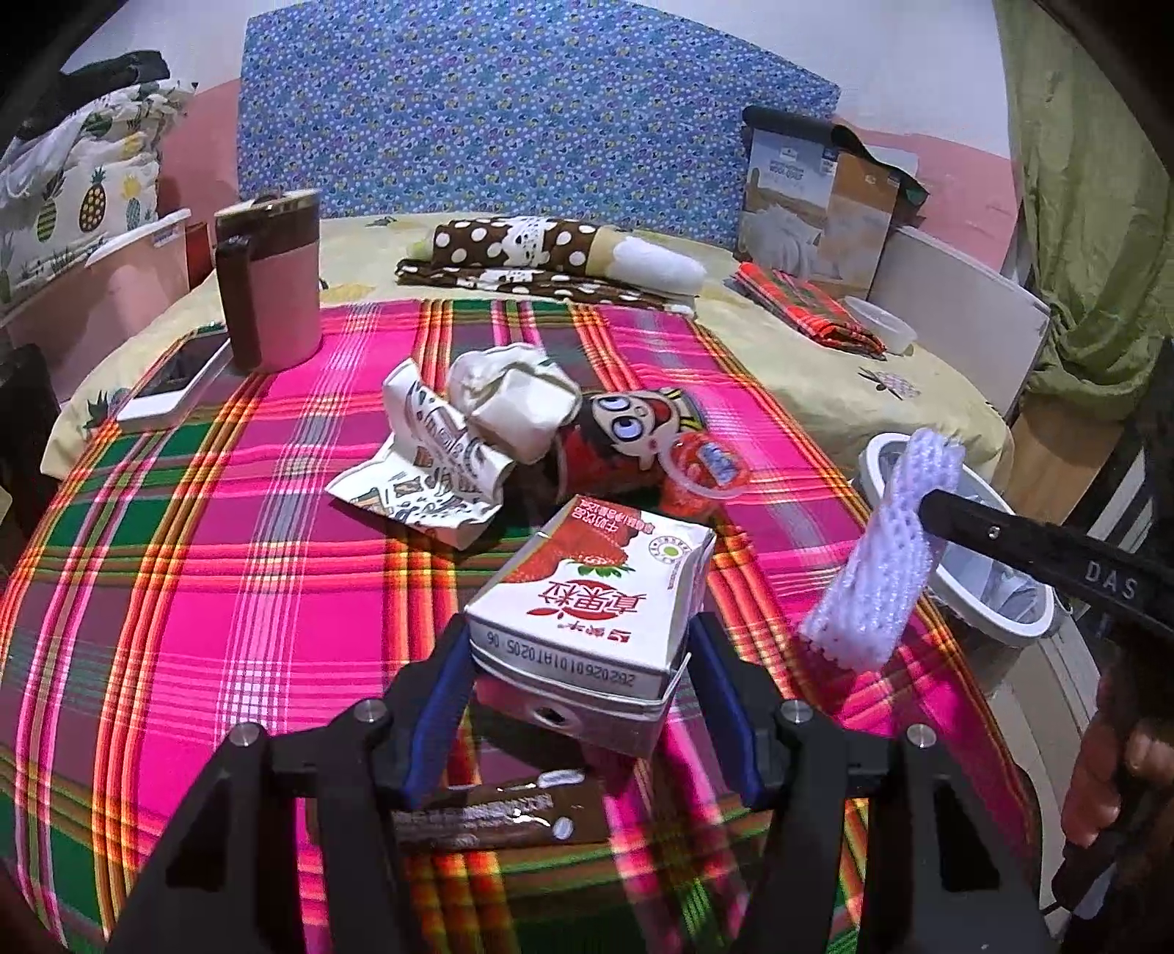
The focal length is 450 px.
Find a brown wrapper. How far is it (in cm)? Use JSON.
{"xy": [498, 810], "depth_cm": 11.0}
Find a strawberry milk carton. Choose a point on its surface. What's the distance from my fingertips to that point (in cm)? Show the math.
Where the fingertips would meet: pixel (580, 624), depth ≈ 13.1 cm
Strawberry milk carton: pixel (595, 595), depth ≈ 11.1 cm
Ahead = object depth - fingertip depth = 11.1 - 13.1 = -2.0 cm
Right of the fingertips ≈ 0.4 cm
Down from the fingertips ≈ -1.3 cm
Distance = √(ahead² + right² + down²) = √((-2.0)² + 0.4² + (-1.3)²) = 2.4 cm
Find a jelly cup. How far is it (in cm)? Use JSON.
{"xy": [704, 470], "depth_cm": 20.6}
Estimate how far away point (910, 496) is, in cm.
14.7
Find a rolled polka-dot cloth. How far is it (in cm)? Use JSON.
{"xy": [543, 254], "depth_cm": 64.4}
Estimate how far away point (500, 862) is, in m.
0.105
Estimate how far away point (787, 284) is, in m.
0.920
